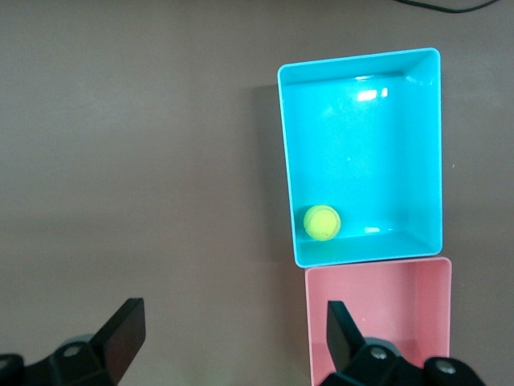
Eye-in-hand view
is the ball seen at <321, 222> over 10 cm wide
no
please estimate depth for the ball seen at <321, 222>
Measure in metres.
about 0.533 m
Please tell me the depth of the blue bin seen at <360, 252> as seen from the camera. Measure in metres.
about 0.535 m
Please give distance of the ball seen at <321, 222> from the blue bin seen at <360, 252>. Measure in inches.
about 3.3 in
